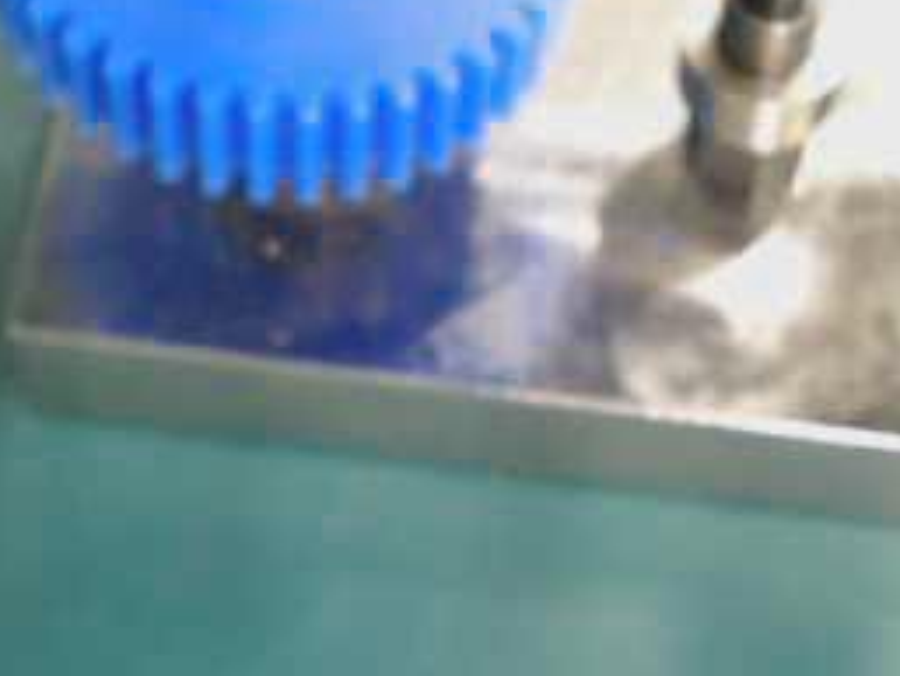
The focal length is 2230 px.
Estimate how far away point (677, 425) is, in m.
0.328
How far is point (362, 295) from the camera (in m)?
0.330
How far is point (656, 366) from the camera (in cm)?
32.9
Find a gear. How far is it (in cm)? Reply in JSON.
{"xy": [320, 54], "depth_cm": 27.0}
